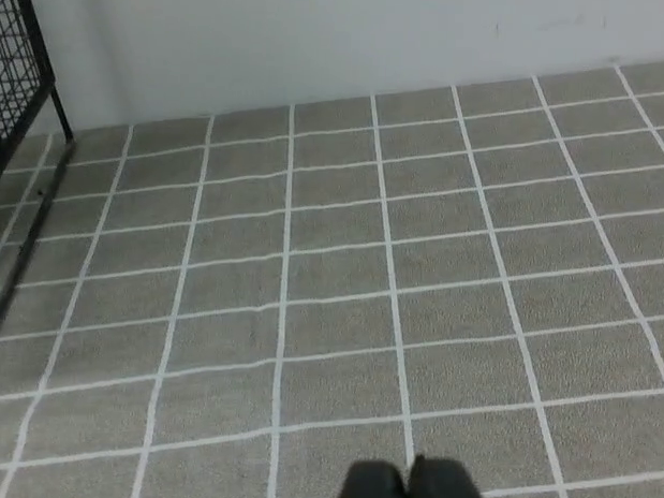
Operator: Which is closer to where the photo was taken from, the spot at pixel [481, 71] or the spot at pixel [276, 264]?
Robot: The spot at pixel [276, 264].
Operator: From the camera's viewpoint, is the spot at pixel [437, 442] closer in than the spot at pixel [377, 261]? True or false?
Robot: True.
Operator: What's farther from the viewpoint: the spot at pixel [410, 137] or the spot at pixel [186, 386]?
Robot: The spot at pixel [410, 137].
Operator: Estimate how far from the lens the spot at pixel [465, 73] is. [centimetres]
Robot: 59.4 cm.
Operator: How much is the distance from the spot at pixel [377, 261] to the spot at pixel [481, 71] in centimetres?
Robot: 19.8 cm.
Operator: What's the 3D distance the spot at pixel [437, 442] to the spot at pixel [276, 264] in centimetres?
Robot: 13.6 cm.
Operator: Next, the distance between the spot at pixel [465, 73] and the spot at pixel [186, 386]. [centimetres]
Robot: 29.4 cm.
